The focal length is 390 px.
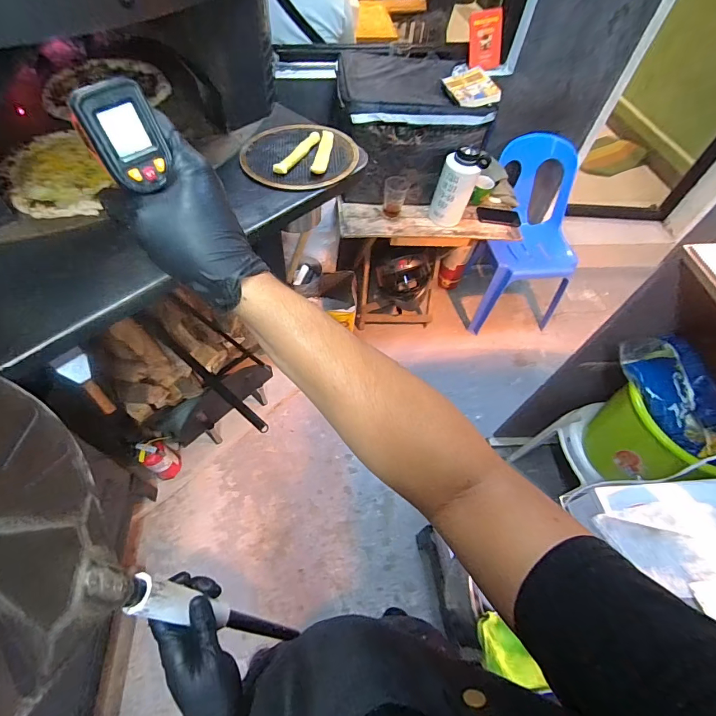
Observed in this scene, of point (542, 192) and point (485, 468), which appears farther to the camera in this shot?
point (542, 192)

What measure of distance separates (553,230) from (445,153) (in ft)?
2.588

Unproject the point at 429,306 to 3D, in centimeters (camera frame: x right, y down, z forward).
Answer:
(35.7, -27.5, 204.3)

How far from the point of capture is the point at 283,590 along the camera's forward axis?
1363 mm

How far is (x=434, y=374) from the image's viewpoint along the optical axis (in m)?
1.975

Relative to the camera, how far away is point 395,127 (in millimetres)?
1266

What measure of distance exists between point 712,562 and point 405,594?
3.200 feet

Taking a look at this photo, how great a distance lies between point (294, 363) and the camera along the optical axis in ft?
0.993

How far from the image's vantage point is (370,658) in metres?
0.336

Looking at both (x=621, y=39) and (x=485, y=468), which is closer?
(x=485, y=468)

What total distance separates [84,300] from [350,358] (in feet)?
1.898

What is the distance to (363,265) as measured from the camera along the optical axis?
187.2cm

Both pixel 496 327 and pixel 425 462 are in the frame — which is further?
pixel 496 327

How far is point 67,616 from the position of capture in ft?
0.904

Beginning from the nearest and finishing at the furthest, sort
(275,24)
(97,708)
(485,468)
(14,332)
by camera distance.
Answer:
1. (485,468)
2. (14,332)
3. (97,708)
4. (275,24)

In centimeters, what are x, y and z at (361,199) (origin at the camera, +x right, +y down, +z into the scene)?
(0.5, -59.2, 142.3)

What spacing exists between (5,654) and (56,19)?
0.586 meters

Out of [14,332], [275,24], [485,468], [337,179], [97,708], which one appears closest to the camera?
[485,468]

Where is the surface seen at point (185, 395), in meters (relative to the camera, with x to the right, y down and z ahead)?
(-0.637, 0.133, 1.372)

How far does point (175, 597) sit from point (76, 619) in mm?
107

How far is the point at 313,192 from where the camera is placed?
73.9cm

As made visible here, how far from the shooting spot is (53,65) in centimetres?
93.1

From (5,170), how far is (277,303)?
81.7 centimetres
